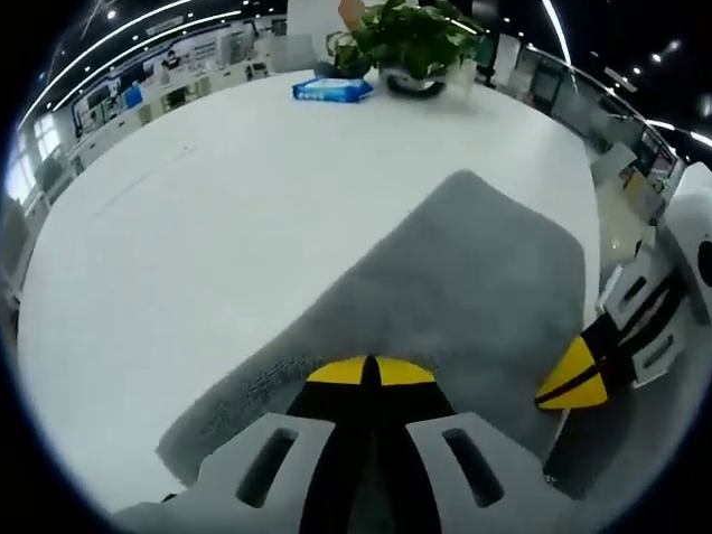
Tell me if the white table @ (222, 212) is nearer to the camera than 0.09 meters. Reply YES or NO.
NO

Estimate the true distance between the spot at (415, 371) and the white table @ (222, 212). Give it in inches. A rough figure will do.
9

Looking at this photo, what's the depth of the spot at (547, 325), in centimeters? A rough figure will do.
13

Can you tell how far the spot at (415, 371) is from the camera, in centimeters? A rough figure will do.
9

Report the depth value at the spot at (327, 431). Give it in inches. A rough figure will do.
2

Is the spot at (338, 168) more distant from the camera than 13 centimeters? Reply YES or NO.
YES

